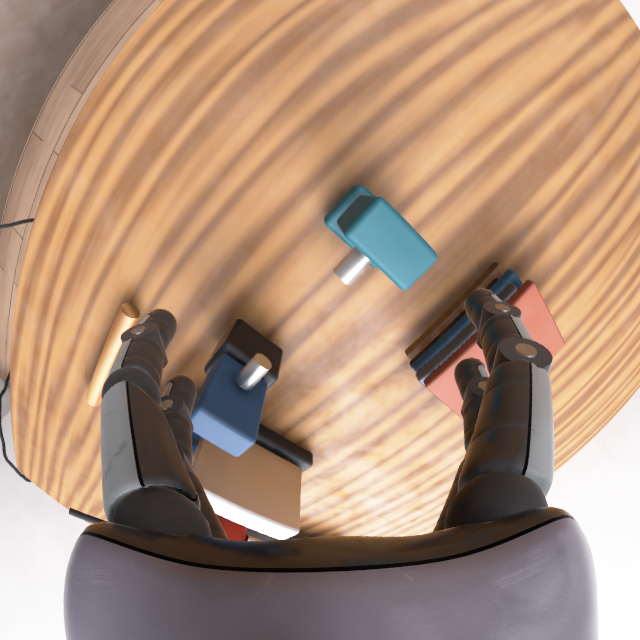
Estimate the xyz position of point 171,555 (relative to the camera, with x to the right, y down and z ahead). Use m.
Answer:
(-0.019, 0.030, 0.027)

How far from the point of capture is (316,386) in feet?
1.102

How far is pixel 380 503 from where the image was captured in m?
0.446

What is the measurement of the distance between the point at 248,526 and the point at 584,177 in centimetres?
55.0

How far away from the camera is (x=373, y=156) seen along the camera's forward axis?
0.779 ft

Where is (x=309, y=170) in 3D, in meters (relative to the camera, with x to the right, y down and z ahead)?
(-0.009, -0.131, 0.243)

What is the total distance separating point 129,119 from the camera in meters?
0.210

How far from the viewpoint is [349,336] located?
1.017ft

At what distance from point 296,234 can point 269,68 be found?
0.162 meters

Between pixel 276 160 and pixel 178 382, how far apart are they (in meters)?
0.202

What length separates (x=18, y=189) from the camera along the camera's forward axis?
816mm

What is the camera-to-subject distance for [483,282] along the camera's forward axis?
27.3 centimetres

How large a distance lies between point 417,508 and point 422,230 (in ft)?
1.578

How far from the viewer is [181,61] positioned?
0.190 meters

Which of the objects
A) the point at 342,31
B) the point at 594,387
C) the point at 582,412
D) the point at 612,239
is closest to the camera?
the point at 342,31

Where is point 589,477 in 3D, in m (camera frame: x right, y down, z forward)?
(1.832, 1.071, 1.263)

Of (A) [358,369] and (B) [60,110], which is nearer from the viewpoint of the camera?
(A) [358,369]

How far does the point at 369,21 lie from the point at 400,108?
0.322ft

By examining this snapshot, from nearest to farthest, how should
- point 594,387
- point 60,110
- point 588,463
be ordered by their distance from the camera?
point 594,387 < point 60,110 < point 588,463

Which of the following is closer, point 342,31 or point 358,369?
point 342,31

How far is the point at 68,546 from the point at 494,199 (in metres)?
2.062

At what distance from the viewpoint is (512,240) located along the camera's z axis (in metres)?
0.267
